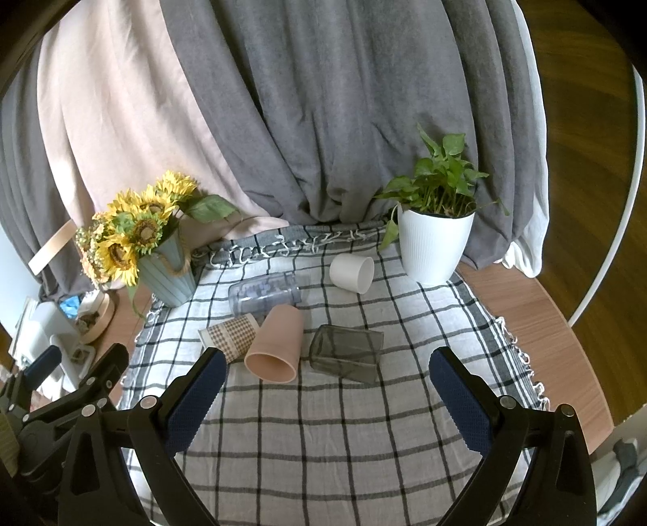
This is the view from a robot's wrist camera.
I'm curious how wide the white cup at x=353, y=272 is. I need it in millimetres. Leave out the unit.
84

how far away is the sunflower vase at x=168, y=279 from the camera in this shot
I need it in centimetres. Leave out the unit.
43.7

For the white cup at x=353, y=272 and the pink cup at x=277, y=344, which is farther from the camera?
white cup

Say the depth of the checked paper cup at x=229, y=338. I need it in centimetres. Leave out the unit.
34.7

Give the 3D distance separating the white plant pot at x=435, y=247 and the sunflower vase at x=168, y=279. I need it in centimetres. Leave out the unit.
51.1

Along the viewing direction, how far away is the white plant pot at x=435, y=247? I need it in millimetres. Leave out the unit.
384

